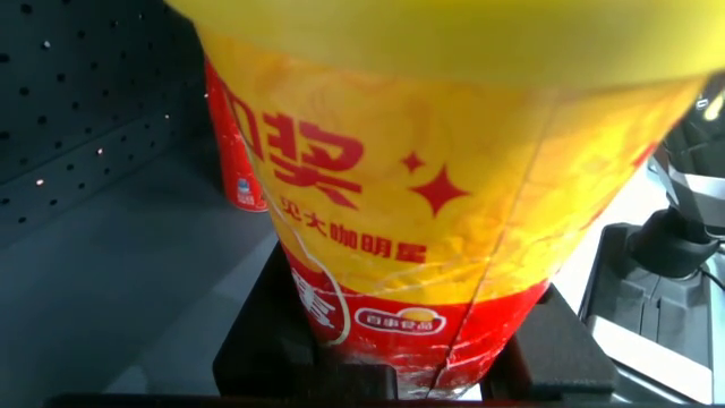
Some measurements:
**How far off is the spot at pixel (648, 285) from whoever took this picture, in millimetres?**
505 millimetres

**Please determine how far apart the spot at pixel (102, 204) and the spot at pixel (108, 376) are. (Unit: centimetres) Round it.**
16 centimetres

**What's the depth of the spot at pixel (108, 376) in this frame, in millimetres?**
257 millimetres

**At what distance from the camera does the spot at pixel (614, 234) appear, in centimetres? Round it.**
55 centimetres

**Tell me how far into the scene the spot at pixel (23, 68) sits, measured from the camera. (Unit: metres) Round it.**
0.24 metres

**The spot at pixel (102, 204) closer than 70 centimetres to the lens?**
yes

